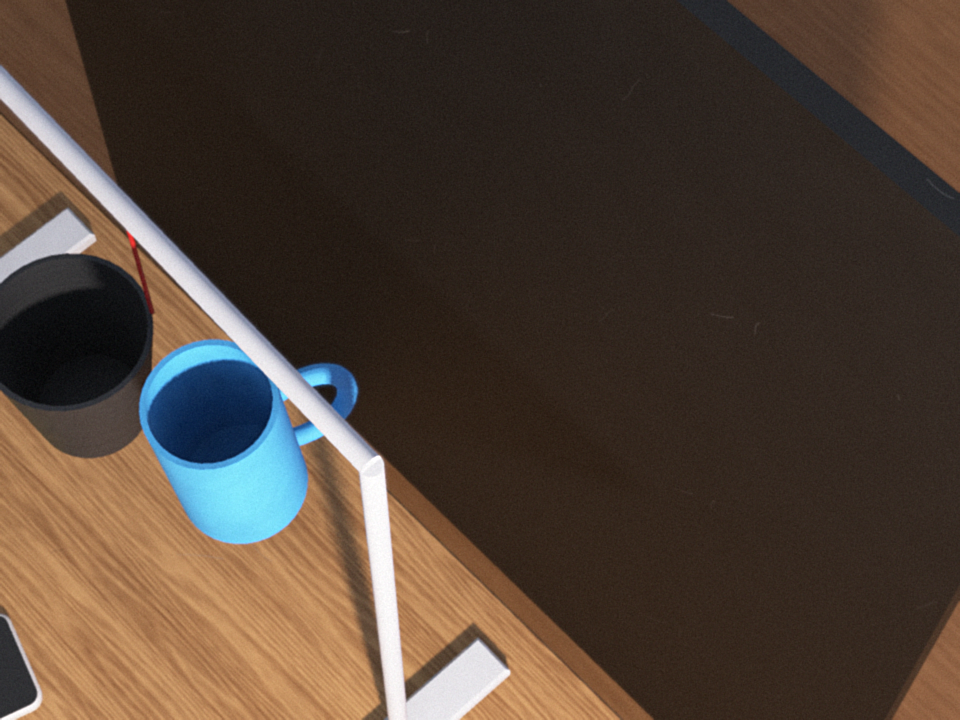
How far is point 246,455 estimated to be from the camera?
1.072 meters

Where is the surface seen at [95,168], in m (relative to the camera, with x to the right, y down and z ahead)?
(-0.184, -0.092, 1.113)

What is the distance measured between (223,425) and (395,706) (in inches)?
10.56

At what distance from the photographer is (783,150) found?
4.277 ft

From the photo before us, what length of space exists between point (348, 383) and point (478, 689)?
15.66 inches

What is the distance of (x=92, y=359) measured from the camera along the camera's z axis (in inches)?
51.13

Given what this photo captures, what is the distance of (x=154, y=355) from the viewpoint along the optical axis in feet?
5.167

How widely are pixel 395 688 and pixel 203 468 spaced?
314 millimetres

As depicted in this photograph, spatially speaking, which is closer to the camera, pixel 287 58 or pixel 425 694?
pixel 425 694

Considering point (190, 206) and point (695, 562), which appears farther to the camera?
point (190, 206)

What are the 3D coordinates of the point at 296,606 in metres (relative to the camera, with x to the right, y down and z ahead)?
(-0.118, 0.159, 1.499)

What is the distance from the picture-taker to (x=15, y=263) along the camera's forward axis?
1591 mm

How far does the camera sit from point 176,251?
109.4cm

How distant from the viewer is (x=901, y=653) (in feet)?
5.503

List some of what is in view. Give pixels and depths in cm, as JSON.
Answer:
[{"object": "cup", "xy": [76, 351], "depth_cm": 129.4}]

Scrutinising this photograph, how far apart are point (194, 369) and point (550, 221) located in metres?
0.564

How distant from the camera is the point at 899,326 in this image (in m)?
1.339

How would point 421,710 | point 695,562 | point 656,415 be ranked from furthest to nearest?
point 695,562
point 656,415
point 421,710
